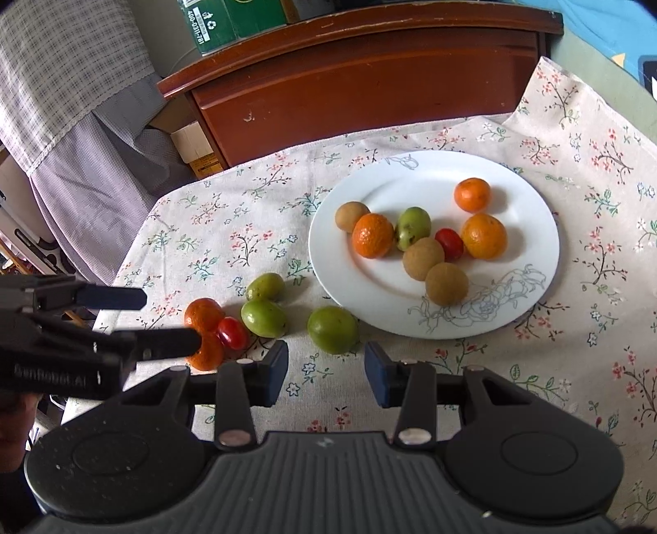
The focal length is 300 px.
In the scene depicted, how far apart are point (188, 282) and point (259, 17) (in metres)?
0.29

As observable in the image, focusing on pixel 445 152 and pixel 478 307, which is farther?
pixel 445 152

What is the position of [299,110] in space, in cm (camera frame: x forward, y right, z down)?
(33.0, -3.0, -20.0)

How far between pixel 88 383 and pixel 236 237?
0.772 ft

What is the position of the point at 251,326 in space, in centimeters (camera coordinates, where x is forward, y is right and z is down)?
(20.9, -5.1, 3.5)

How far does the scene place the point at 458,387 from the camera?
0.08 metres

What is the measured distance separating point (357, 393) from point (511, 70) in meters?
0.38

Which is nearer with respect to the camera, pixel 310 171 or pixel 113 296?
pixel 113 296

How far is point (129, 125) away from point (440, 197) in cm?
53.3

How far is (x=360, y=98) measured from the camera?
1.027ft

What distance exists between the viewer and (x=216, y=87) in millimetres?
303

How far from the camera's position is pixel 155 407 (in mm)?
62

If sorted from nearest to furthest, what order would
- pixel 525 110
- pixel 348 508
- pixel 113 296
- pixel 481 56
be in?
pixel 348 508 → pixel 113 296 → pixel 481 56 → pixel 525 110

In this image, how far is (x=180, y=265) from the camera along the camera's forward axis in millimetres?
308

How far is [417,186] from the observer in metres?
0.27

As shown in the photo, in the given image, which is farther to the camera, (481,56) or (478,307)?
(481,56)

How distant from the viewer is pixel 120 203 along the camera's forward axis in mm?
494

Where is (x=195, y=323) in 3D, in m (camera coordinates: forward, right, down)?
(0.220, -0.099, 0.037)

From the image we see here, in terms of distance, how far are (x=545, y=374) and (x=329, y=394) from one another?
137 mm

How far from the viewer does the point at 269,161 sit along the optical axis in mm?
372

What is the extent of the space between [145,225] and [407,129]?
14.92 inches

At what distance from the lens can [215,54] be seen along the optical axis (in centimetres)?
25.6

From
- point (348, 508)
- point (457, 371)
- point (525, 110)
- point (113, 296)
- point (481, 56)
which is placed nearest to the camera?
point (348, 508)
